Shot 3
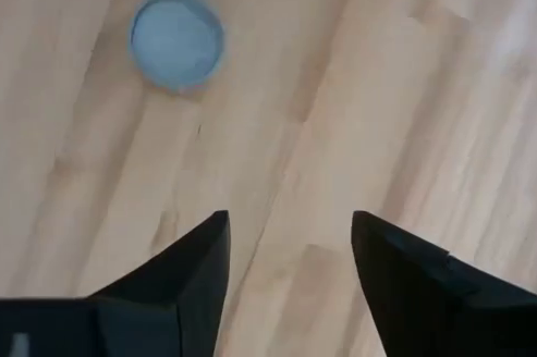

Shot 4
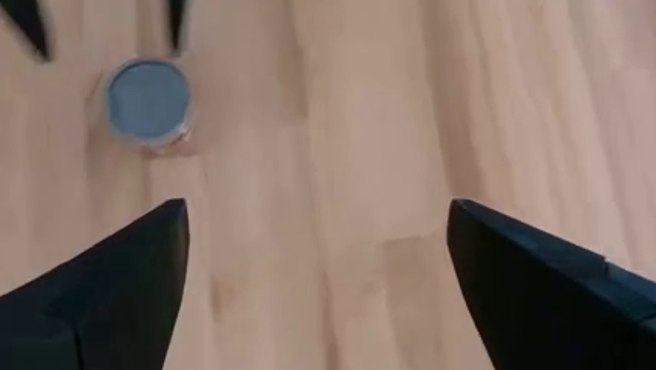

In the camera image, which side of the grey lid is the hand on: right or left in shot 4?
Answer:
right
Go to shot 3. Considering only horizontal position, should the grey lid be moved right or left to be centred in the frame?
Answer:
right
